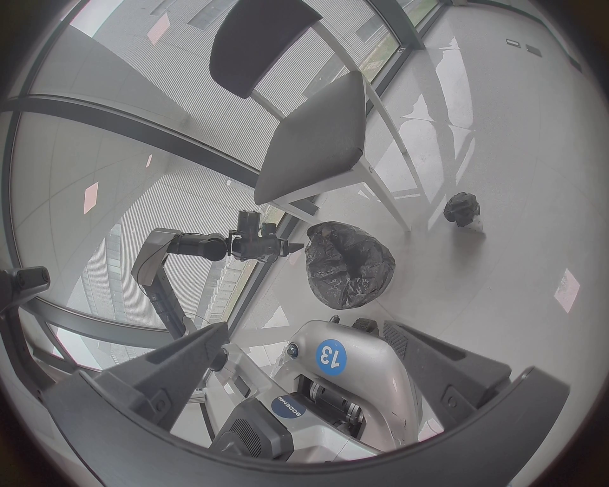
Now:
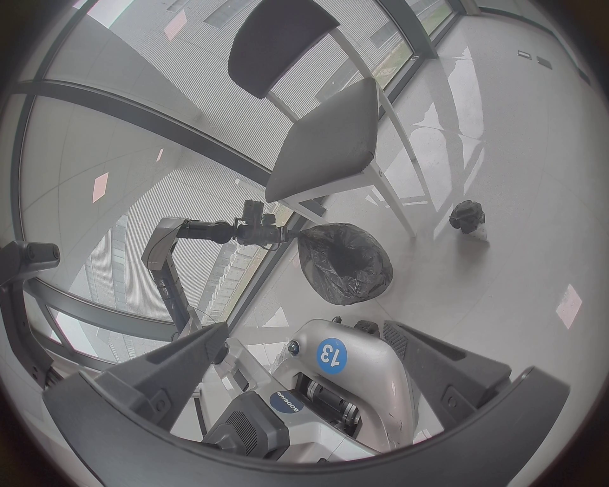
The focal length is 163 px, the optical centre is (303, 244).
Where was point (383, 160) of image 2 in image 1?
[373, 155]
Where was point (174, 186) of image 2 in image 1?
[164, 193]
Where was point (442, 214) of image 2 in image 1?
[435, 205]
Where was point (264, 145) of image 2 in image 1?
[251, 145]
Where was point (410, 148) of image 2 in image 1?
[400, 141]
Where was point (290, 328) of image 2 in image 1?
[290, 328]
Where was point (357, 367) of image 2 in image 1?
[357, 367]
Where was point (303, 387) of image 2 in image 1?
[305, 389]
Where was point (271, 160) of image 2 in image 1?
[259, 160]
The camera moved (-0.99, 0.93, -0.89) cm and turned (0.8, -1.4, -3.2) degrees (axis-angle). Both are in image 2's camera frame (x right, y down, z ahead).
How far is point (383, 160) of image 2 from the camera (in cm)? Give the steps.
Match in image 1: (373, 155)
Lens distortion: too large to triangulate
Depth by eye ≈ 71.7 cm
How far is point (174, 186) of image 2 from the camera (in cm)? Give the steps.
Match in image 1: (164, 193)
Lens distortion: too large to triangulate
Depth by eye ≈ 66.4 cm
